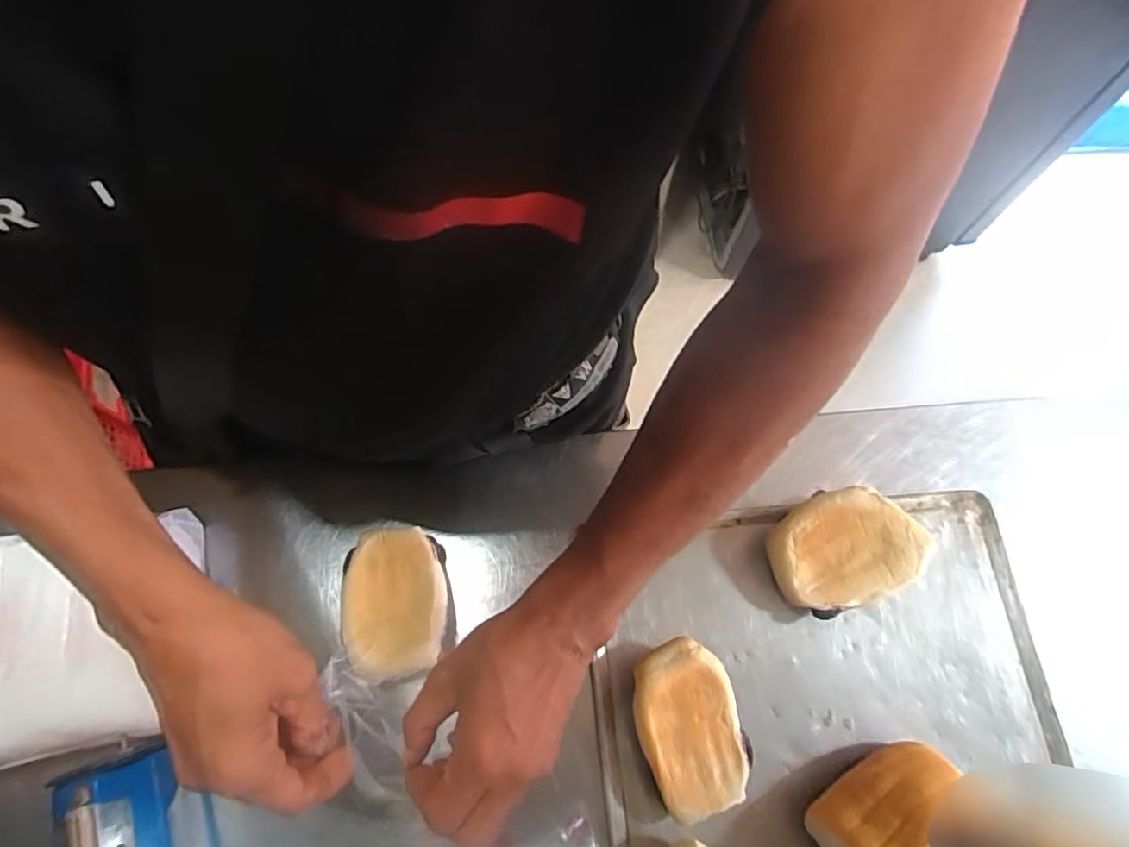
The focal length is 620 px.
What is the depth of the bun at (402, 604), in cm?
45.6
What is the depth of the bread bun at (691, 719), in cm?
43.3
